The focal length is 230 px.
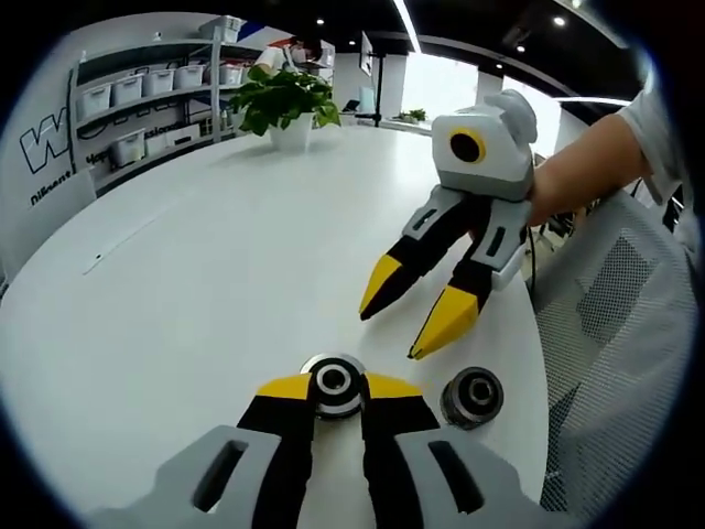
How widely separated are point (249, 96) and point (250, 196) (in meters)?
0.420

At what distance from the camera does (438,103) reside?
12.791 feet

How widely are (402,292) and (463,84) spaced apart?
5760 mm

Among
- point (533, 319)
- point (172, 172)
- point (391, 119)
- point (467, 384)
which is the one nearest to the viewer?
point (467, 384)

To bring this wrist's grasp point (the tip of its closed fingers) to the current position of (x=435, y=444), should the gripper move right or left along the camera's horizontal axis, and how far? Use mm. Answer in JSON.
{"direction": "right", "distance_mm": 23}

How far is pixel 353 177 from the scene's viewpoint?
0.460 meters

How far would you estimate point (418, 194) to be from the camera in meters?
0.416

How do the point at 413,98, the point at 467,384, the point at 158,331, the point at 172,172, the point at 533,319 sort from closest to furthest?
the point at 467,384, the point at 158,331, the point at 533,319, the point at 172,172, the point at 413,98

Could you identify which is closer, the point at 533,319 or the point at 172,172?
the point at 533,319

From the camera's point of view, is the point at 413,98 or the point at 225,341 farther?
the point at 413,98

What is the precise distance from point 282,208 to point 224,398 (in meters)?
0.271

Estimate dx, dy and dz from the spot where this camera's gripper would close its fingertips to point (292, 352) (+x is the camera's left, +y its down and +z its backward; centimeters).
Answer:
(4.3, 0.1, -4.0)

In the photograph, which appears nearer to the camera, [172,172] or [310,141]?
[172,172]

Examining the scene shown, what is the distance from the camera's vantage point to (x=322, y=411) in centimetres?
10.8

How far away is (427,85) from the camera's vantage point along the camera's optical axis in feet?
12.291

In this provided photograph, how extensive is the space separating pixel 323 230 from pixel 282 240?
52 mm

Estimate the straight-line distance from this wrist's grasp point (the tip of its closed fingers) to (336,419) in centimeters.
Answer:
3.4

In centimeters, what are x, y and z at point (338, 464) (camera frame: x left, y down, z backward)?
(0.5, 11.1, -9.7)

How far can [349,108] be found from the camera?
169.1cm

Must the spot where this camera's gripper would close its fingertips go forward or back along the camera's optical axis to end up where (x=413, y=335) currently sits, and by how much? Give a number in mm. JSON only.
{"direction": "forward", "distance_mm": 57}

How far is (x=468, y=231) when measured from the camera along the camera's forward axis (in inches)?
7.61

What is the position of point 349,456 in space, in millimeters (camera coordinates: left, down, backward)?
(-1, 108, -101)

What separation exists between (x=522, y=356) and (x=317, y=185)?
40.4cm

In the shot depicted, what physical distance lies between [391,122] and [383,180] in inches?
116.28

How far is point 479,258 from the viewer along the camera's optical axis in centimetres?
12.7

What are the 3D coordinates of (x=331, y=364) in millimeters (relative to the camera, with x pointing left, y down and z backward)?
(10, 57, -130)

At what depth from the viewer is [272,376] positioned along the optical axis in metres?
0.139
